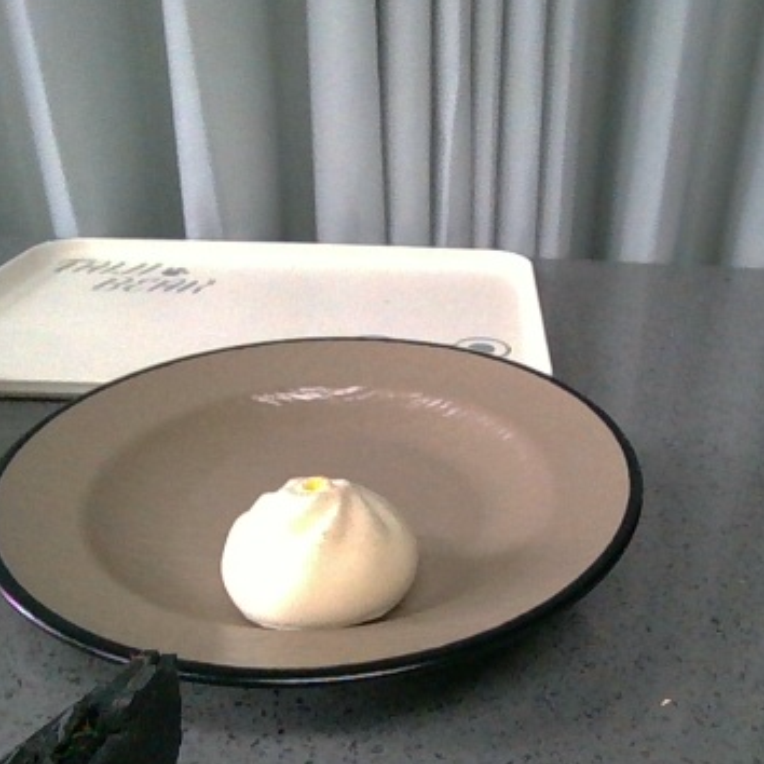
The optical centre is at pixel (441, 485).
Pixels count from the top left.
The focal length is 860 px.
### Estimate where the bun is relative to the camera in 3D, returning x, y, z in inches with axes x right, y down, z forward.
[-1.3, 0.8, 9.3]

